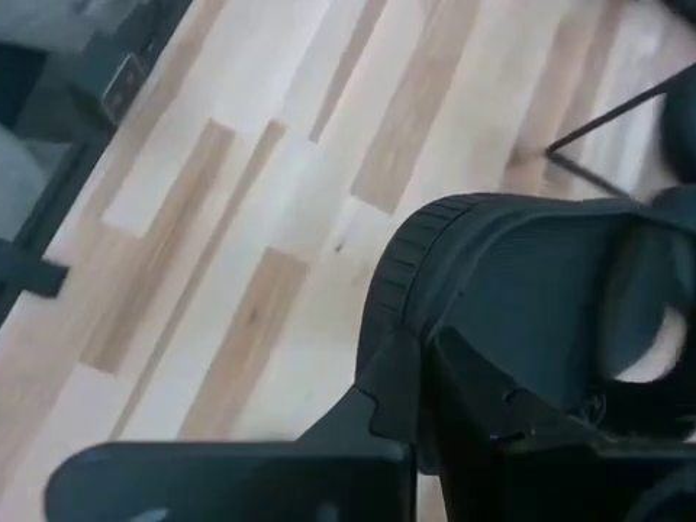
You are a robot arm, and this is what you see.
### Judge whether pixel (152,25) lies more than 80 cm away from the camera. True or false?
False.

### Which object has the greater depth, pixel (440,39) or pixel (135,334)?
pixel (440,39)

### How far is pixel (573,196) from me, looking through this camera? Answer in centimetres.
48.6

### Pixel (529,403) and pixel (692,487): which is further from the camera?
pixel (529,403)

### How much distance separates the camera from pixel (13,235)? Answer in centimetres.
34.6

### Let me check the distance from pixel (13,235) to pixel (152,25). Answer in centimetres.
19.1

